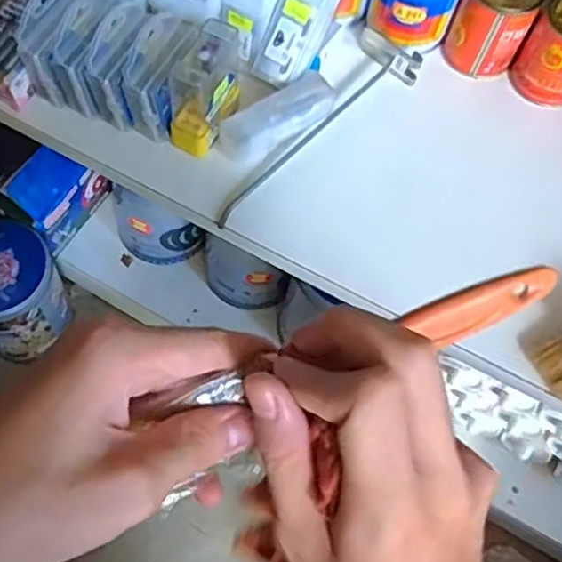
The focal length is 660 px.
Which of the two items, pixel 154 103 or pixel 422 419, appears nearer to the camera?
pixel 422 419

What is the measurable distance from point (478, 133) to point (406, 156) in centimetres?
5.9

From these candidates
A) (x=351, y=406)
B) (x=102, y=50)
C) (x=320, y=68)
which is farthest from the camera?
(x=320, y=68)

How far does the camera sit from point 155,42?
0.486 metres

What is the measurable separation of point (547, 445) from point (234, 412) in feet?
1.763

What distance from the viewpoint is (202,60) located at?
46.6 cm

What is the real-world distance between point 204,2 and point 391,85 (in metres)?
0.171

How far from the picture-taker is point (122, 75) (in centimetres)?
47.0

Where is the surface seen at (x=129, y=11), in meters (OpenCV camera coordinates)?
(-0.114, -0.202, 0.488)

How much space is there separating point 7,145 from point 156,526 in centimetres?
45.9

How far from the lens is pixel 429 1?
20.53 inches

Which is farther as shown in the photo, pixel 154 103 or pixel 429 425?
pixel 154 103

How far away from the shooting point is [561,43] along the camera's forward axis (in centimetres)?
51.4

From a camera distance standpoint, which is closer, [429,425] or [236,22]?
[429,425]

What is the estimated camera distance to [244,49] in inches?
20.36

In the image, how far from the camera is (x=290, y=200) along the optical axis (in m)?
0.605

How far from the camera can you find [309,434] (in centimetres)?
23.1

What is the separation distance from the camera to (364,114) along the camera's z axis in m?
0.576

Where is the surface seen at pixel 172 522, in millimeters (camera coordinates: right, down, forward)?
(-120, 268, 717)

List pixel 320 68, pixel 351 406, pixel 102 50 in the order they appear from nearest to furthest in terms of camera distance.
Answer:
pixel 351 406, pixel 102 50, pixel 320 68

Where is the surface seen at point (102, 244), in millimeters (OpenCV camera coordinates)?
(-223, -45, 801)

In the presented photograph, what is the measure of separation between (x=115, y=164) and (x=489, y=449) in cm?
49.4

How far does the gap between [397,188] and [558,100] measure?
13.9cm
